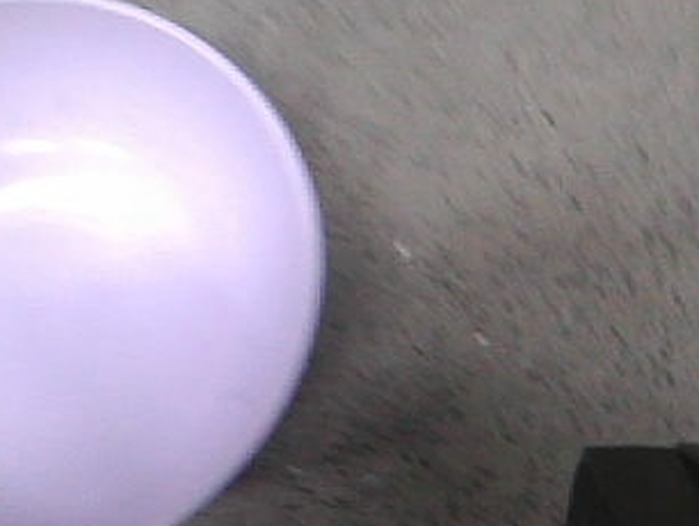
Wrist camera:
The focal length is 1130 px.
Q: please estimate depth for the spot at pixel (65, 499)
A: Roughly 248 millimeters.
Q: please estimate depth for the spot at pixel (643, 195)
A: Roughly 320 millimeters.
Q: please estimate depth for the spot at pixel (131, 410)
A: Roughly 263 millimeters.
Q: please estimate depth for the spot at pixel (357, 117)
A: Roughly 318 millimeters.
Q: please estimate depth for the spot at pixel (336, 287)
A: Roughly 301 millimeters.
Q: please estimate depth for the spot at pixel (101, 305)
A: Roughly 276 millimeters.
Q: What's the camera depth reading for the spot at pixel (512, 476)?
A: Roughly 290 millimeters.
